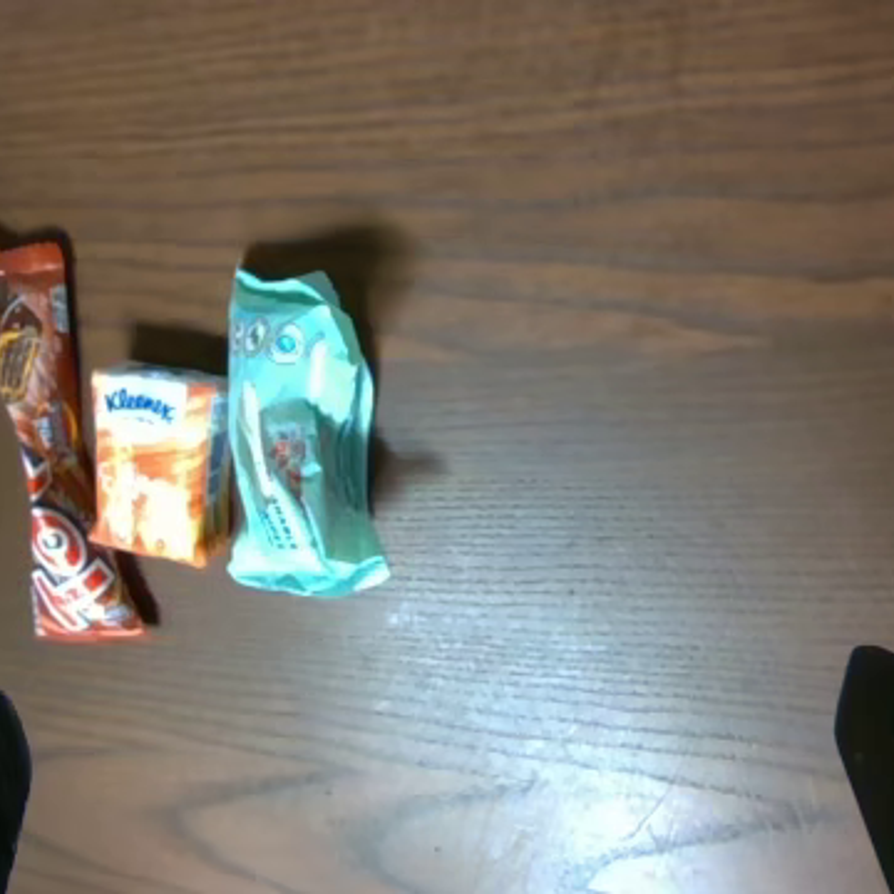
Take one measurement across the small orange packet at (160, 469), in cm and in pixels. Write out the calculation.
True size: about 7.4 cm
Opposite edges: (159, 557), (162, 368)
Size in the image = sqrt((162 - 159)^2 + (557 - 368)^2) = 189 px
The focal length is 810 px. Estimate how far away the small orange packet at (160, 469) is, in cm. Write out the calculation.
Distance from the camera = focal length * true size / size in the image = 810 * 7.4 / 189 = 31.7 cm
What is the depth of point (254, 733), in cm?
36.2
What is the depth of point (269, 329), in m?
0.273
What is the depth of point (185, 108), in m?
0.305
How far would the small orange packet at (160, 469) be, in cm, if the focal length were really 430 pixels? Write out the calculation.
Distance from the camera = focal length * true size / size in the image = 430 * 7.4 / 189 = 16.8 cm
